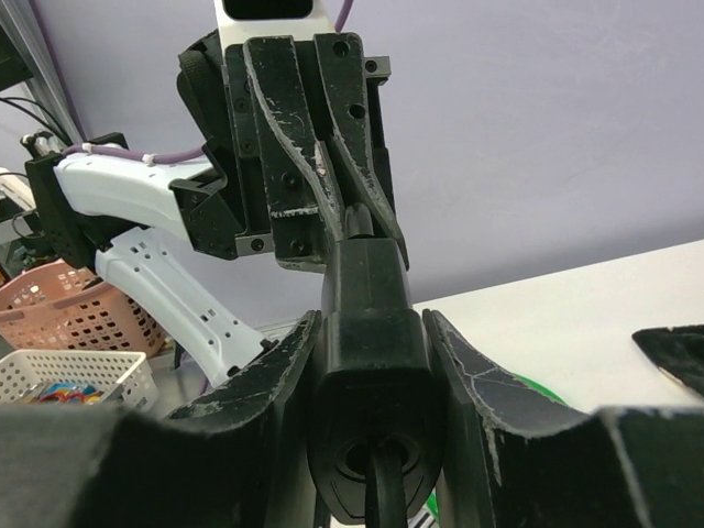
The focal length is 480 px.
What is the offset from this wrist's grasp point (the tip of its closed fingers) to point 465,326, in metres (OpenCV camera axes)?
(0.161, 0.075, 0.546)

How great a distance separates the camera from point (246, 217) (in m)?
0.231

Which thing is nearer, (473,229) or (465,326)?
(465,326)

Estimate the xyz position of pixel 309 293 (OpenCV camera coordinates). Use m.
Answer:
(-0.072, 0.051, 0.837)

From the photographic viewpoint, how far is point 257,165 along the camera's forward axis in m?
0.222

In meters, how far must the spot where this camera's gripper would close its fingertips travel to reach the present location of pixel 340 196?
0.046

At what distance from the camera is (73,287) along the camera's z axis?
0.977 metres

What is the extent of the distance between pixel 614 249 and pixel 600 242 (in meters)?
0.029

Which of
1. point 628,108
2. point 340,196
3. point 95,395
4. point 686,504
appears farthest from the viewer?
point 95,395

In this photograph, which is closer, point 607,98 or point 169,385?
point 607,98

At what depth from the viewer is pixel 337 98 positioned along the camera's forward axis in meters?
0.199

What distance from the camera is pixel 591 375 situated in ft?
1.775

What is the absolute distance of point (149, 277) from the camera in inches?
19.55

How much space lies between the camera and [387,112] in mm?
687

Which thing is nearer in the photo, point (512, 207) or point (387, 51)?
point (387, 51)

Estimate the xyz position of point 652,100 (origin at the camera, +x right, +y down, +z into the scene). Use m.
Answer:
(0.434, -0.236, 0.656)

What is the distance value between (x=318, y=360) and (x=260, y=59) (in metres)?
0.150

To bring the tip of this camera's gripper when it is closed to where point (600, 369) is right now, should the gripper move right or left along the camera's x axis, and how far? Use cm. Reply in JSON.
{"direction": "right", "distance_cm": 28.8}

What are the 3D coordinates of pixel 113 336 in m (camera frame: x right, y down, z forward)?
(-0.399, 0.121, 0.822)

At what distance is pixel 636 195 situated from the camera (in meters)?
0.721

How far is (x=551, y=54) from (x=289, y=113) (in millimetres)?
581

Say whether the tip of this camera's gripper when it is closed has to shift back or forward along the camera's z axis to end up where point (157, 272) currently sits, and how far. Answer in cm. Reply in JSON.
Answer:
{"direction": "forward", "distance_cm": 35.6}

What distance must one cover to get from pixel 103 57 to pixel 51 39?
0.067m

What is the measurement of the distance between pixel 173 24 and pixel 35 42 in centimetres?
17.0

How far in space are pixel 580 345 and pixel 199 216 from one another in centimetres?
48.9

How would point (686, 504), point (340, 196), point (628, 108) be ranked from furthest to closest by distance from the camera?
point (628, 108), point (340, 196), point (686, 504)

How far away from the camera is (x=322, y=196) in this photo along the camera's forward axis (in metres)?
0.167
